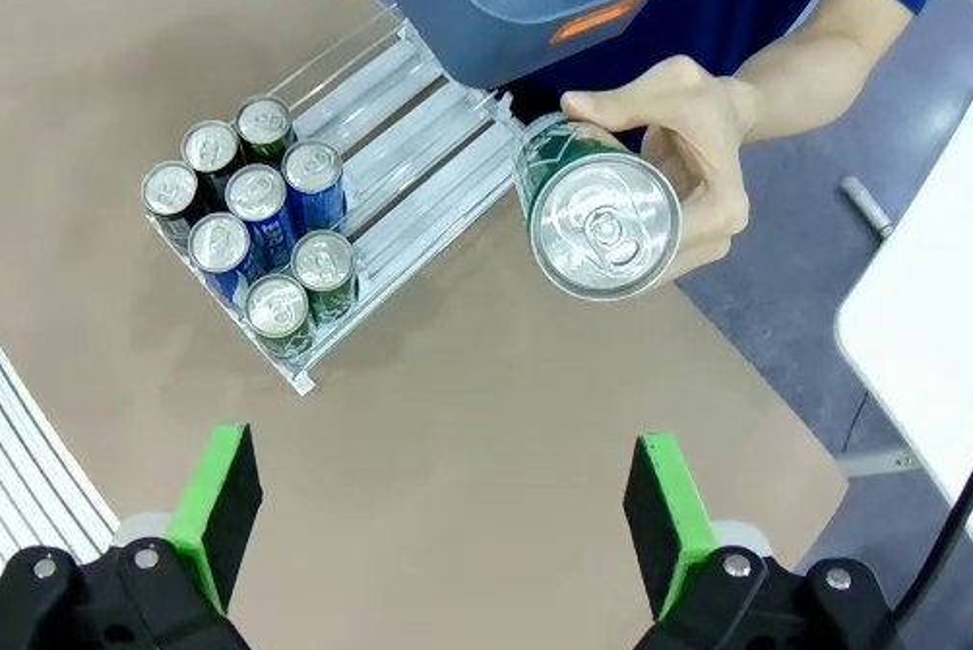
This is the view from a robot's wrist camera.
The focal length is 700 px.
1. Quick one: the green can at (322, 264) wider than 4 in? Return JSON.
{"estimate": false}
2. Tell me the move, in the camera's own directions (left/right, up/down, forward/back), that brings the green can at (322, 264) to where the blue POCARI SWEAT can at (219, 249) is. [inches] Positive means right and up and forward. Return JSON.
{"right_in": -3.4, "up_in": 0.5, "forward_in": -0.2}
